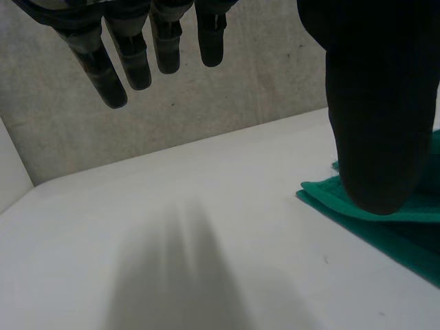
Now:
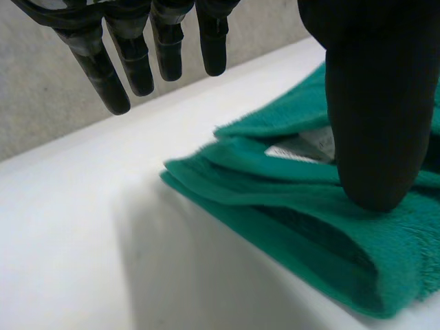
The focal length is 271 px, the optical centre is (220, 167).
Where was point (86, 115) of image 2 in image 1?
[198, 130]
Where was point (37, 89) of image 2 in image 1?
[167, 103]
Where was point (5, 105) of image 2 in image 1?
[141, 114]
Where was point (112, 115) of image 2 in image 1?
[219, 133]
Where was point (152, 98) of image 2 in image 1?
[256, 124]
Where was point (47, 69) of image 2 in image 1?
[178, 89]
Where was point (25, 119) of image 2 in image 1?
[152, 127]
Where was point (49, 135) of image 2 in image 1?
[165, 142]
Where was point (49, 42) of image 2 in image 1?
[185, 67]
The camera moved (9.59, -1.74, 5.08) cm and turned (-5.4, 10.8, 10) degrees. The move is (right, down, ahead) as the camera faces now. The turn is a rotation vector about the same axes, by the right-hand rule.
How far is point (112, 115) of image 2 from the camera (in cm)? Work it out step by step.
Match in image 1: (219, 133)
Lens distortion: small
With the camera's turn undone = (219, 133) rotated by (5.4, -10.8, -10) degrees = (159, 111)
Parallax in x = 159 - 112 = 47 px
Pixels from centre = 159 - 220 = -61 px
Depth = (focal length × move right - pixels from centre × move ahead) / parallax = (271 × 9.59 - (-61) × 5.08) / 47 = (2598.89 - (-309.88)) / 47 = 2908.77 / 47 = 61.9 cm
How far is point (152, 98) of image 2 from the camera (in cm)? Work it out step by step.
Match in image 1: (256, 124)
Lens distortion: small
With the camera's turn undone = (256, 124) rotated by (5.4, -10.8, -10) degrees = (195, 96)
Parallax in x = 195 - 152 = 43 px
Pixels from centre = 195 - 220 = -25 px
Depth = (focal length × move right - pixels from centre × move ahead) / parallax = (271 × 9.59 - (-25) × 5.08) / 43 = (2598.89 - (-127)) / 43 = 2725.89 / 43 = 63.4 cm
